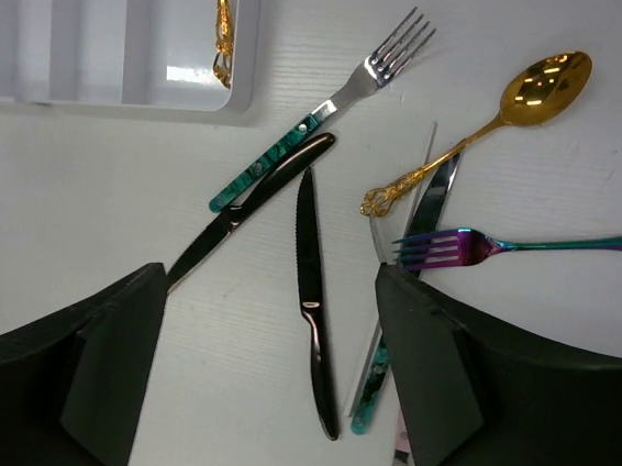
Prompt: Q: how far are the fingertips from the teal-handled fork at pixel (454, 247)? A rough figure will do. Tell me briefly.
Response: Distance is 20 cm.

Prompt: Left/right offset of the tray at pixel (76, 26) with respect to the end effector? A rough figure will do. Tell me briefly.
Response: 18 cm left to line up with the tray at pixel (76, 26).

Prompt: How far does the TCP still need to travel forward to reach the level of the tray at pixel (76, 26)? A rough figure will do. Tell me briefly.
Response: Around 31 cm forward.

